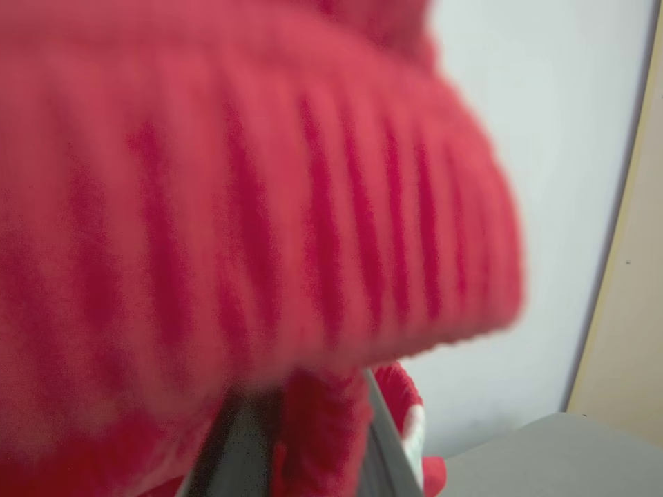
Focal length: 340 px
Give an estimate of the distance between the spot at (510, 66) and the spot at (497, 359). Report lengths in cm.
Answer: 50.2 centimeters
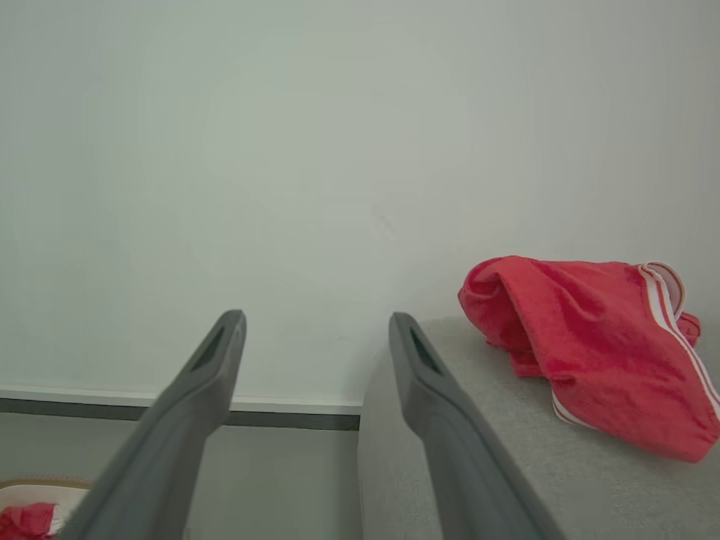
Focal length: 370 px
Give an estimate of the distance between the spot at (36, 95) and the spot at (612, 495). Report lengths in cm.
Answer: 76.2 centimeters
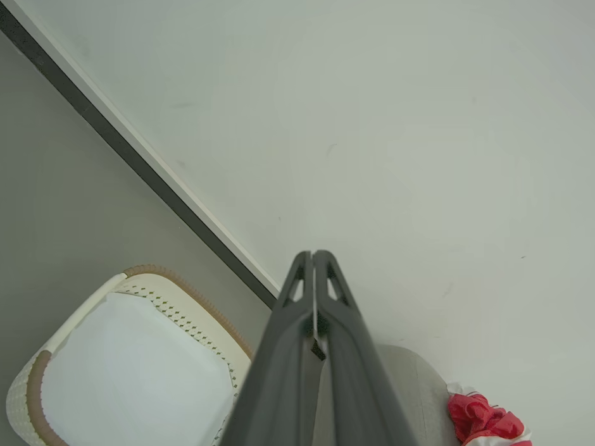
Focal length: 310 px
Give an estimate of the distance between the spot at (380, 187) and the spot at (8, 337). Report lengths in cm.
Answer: 61.1 centimeters
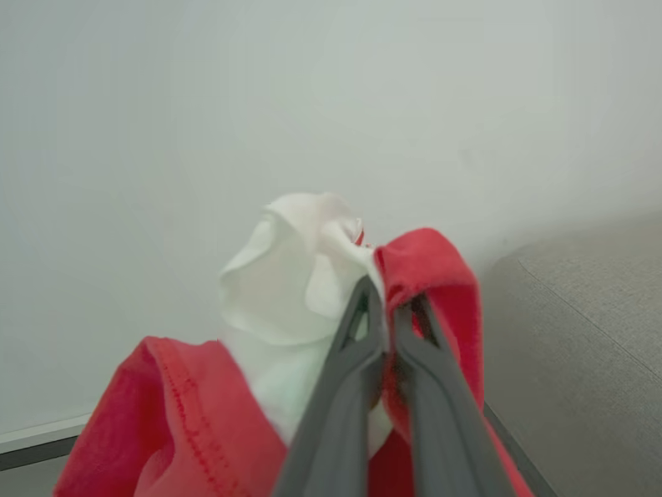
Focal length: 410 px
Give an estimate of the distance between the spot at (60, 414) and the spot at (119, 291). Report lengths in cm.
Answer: 22.7 centimeters
